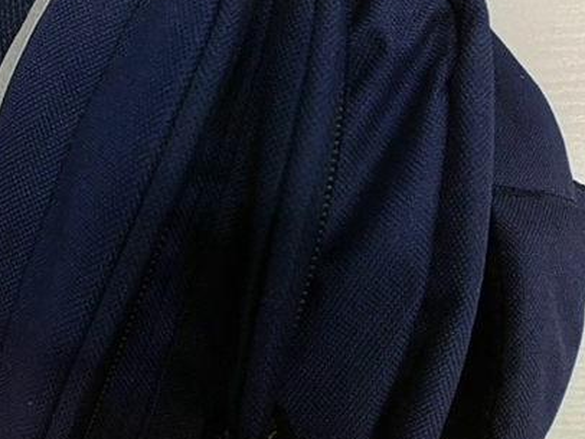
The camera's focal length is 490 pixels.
A string stretched from pixel (525, 157) to pixel (229, 143) would measure 85 millimetres.
Pixel (379, 298) has a depth from the camera of 100 millimetres.
From the lens, pixel (319, 326) is about 100 millimetres away.
The estimated depth of pixel (229, 143) from the camera is 105 millimetres.
The depth of pixel (525, 157) minus the depth of pixel (335, 92) comes out to 31 millimetres.
